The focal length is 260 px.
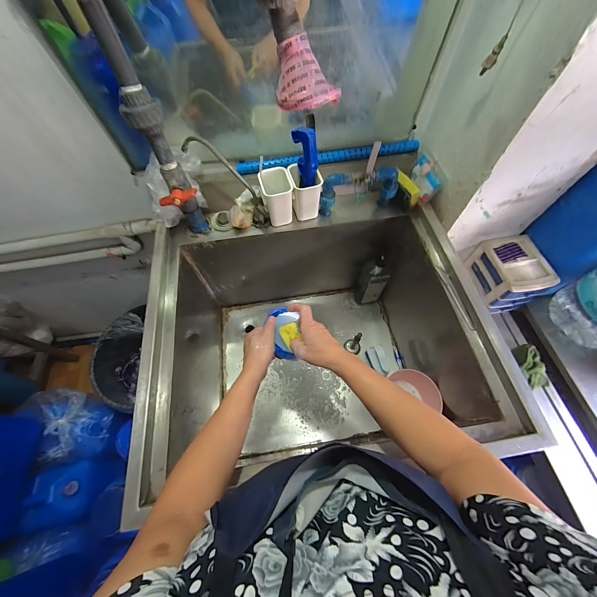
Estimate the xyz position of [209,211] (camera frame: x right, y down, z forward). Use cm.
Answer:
(-24.8, -24.1, 73.7)

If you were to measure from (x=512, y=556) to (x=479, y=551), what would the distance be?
0.105ft

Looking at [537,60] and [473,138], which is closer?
[537,60]

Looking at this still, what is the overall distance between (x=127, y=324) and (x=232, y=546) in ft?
3.291

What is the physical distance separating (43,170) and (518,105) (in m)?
1.104

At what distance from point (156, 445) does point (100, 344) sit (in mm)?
692

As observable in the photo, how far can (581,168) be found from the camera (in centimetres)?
57.2

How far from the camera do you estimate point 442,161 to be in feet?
2.163

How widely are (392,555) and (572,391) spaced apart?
0.913 meters

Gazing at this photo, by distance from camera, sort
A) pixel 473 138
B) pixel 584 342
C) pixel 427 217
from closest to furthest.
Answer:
1. pixel 473 138
2. pixel 427 217
3. pixel 584 342

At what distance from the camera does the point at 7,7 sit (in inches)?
16.69

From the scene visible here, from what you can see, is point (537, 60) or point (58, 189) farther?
point (58, 189)

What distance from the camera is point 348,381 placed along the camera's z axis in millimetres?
420

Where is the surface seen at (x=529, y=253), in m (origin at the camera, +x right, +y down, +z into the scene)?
(0.663, -0.129, 0.759)

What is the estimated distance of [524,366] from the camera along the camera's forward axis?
2.372 ft

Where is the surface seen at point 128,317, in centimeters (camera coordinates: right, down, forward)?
(-64.4, 7.1, 100.3)

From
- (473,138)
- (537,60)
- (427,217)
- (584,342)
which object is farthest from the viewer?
(584,342)

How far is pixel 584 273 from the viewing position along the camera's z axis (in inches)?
29.08

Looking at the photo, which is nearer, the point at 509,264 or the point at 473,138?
the point at 473,138

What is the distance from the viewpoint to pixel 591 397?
72.8 centimetres

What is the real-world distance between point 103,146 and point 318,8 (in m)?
0.557

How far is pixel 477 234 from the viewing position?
723 mm

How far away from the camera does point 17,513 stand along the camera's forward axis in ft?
2.696
